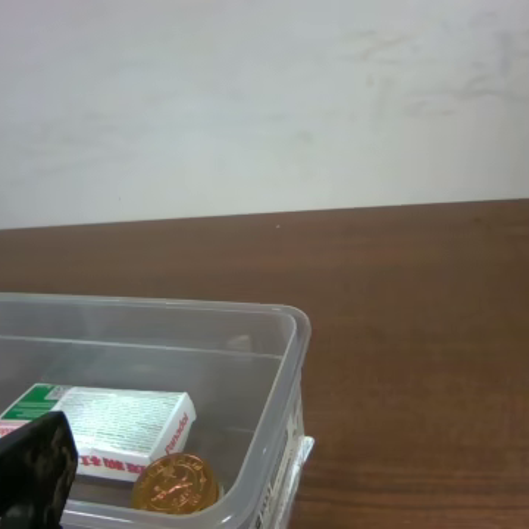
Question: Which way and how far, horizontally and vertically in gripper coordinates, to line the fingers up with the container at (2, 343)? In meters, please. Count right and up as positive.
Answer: [-0.21, -0.12]

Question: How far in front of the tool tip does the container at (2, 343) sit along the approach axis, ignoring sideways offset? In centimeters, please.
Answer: 21

